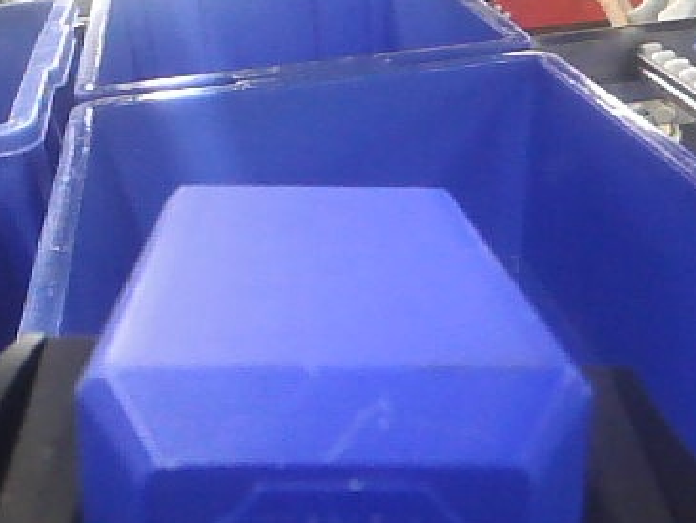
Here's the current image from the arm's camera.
viewer distance to pixel x=12, y=155 (meters) = 0.546
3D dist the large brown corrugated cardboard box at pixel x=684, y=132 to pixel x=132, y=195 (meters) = not in this picture
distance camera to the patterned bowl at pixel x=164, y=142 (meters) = not visible
pixel of the bin ahead = x=672, y=277
